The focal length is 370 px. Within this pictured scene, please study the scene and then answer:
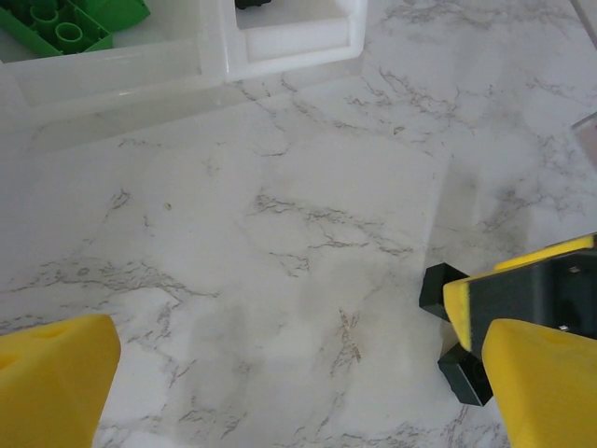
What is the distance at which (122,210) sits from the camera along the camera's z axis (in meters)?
0.208

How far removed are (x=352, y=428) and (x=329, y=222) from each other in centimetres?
13.1

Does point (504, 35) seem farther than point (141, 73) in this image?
Yes

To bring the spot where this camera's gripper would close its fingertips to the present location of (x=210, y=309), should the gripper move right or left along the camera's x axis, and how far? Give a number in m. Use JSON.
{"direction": "left", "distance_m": 0.051}

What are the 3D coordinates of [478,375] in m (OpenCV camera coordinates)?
(0.118, 0.099, 0.235)

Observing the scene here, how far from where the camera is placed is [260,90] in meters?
0.272

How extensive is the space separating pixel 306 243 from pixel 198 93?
126mm

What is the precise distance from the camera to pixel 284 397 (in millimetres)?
209

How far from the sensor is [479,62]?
1.297 feet

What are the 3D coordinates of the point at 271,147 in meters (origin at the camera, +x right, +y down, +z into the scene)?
(-0.018, -0.053, 0.260)

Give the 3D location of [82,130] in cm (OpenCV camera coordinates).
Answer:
(-12.7, -5.4, 21.4)

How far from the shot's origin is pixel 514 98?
0.398 m

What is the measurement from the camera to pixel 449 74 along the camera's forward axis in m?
0.367

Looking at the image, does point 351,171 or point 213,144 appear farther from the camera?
point 351,171

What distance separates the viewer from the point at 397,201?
0.945 ft

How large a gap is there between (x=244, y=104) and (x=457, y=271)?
0.192m

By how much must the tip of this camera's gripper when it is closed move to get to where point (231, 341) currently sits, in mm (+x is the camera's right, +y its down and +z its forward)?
(-38, 38, 113)

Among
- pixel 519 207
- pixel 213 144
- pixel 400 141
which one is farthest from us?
pixel 519 207

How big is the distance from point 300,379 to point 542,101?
41.9 cm

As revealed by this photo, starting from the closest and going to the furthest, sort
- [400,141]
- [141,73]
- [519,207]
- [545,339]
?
[545,339]
[141,73]
[400,141]
[519,207]

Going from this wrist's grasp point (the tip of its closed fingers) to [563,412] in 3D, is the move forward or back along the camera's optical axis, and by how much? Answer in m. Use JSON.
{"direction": "back", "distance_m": 0.028}

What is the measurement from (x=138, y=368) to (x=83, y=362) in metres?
0.119

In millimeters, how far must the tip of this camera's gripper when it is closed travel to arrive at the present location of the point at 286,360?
132

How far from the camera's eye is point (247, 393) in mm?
202

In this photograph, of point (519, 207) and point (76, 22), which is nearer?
point (76, 22)

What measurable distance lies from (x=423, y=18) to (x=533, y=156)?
0.185m

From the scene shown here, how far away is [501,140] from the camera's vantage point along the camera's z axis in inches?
14.37
